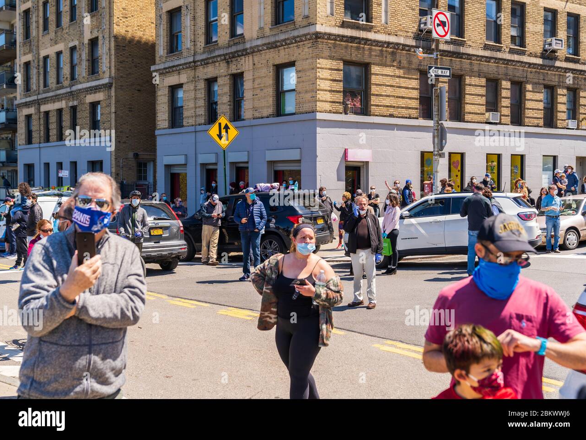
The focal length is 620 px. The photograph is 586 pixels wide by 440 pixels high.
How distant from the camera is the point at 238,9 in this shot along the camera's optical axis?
1011 inches

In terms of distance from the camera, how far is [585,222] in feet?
57.6

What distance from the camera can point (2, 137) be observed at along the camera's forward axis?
50.3 meters

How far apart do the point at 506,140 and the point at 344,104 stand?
8285 mm

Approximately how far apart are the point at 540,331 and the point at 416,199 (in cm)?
2174

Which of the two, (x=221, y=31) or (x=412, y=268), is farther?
(x=221, y=31)

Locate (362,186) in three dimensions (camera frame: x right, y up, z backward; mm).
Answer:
(2628, 1262, -23636)

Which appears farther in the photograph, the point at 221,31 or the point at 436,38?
the point at 221,31

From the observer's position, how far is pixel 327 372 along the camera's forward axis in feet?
22.1

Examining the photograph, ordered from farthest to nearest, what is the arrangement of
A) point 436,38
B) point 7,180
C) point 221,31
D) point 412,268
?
point 7,180
point 221,31
point 436,38
point 412,268

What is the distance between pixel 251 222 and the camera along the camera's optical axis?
44.2ft

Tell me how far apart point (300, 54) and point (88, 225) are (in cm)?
2061

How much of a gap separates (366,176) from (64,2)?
23857 mm

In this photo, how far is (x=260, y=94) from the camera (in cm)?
2452

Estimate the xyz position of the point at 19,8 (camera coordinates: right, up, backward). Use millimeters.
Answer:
(-18274, 14105, -41815)

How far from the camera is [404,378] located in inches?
254

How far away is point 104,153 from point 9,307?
2408 cm

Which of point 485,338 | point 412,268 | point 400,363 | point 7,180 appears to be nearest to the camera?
point 485,338

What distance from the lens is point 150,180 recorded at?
3430cm

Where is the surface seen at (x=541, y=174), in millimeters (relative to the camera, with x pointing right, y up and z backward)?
(11278, 2074, -28292)

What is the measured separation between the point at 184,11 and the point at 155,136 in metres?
8.37

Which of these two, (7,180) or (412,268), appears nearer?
(412,268)
